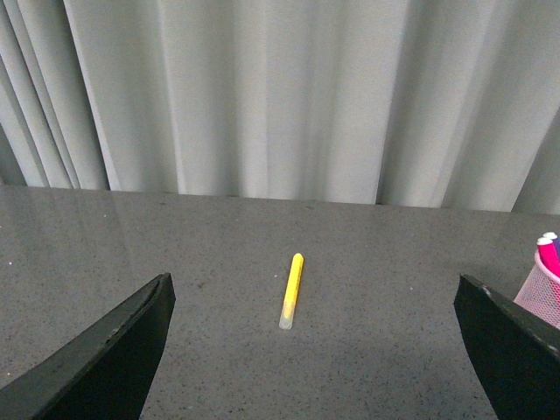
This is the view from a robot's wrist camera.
**Estimate the distance from the fingertips to the yellow marker.
[A] 14.1 inches
[B] 97.9 inches
[C] 51.3 inches
[D] 26.8 inches**
A

